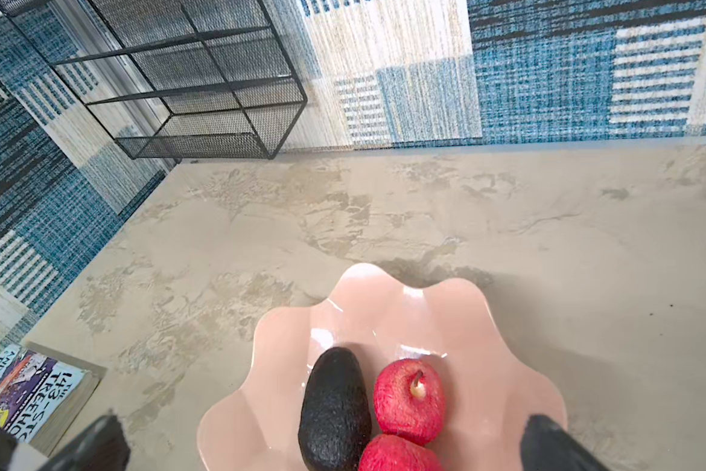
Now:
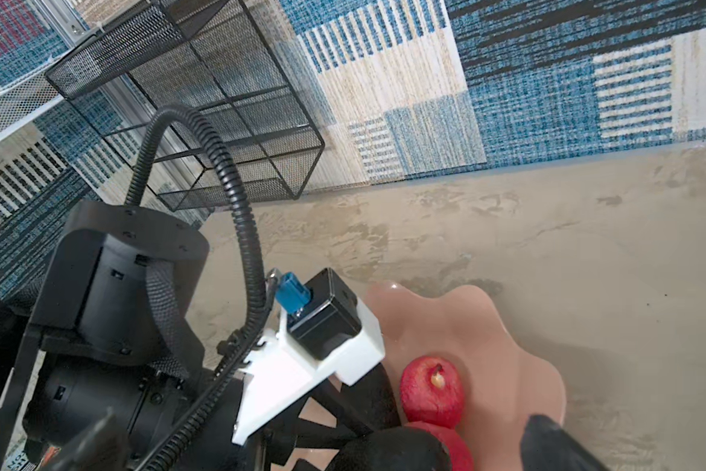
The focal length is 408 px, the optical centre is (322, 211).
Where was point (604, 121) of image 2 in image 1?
[616, 105]
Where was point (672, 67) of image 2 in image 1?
[701, 51]
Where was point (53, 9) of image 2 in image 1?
out of view
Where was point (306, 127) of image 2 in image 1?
[288, 78]
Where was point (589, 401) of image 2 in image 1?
[580, 417]
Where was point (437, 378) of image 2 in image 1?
[417, 387]
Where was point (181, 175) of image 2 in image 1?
[145, 118]
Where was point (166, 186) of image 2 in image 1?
[127, 129]
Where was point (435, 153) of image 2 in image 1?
[427, 121]
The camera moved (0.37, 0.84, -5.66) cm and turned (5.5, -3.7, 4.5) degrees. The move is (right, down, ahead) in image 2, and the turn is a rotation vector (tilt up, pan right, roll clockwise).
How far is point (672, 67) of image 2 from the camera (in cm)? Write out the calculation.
In image 1: (701, 51)
Lens distortion: small, but non-square pixels can throw off triangulation
Depth ≈ 44.2 cm
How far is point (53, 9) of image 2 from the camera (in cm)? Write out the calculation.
In image 1: out of view, so can't triangulate
Depth ≈ 73.3 cm
